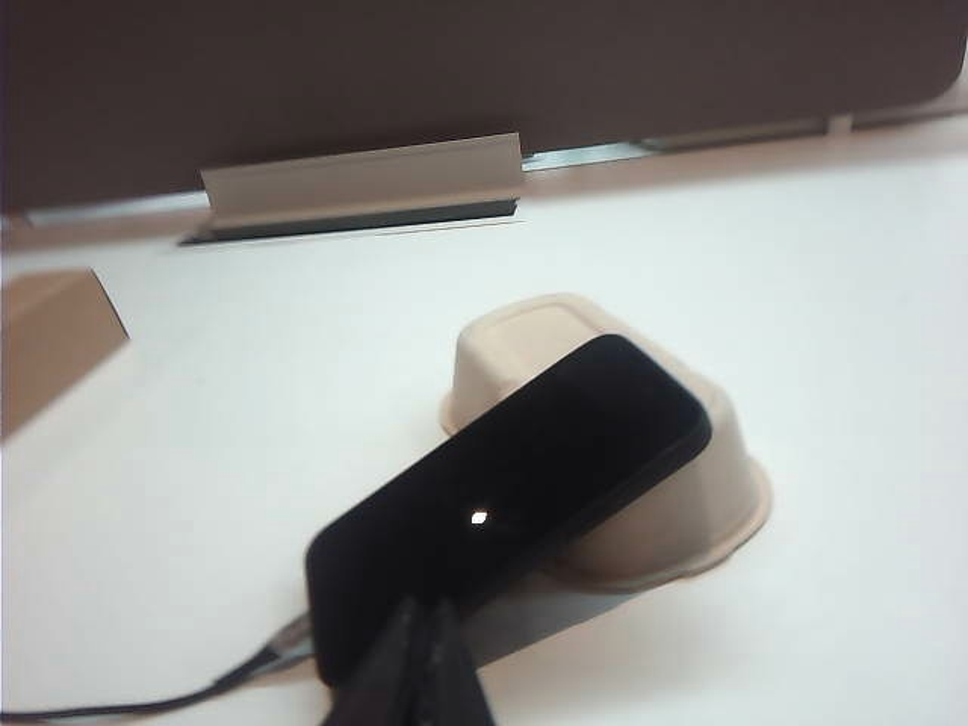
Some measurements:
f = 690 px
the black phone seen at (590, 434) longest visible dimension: 16 cm.
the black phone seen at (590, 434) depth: 26 cm.
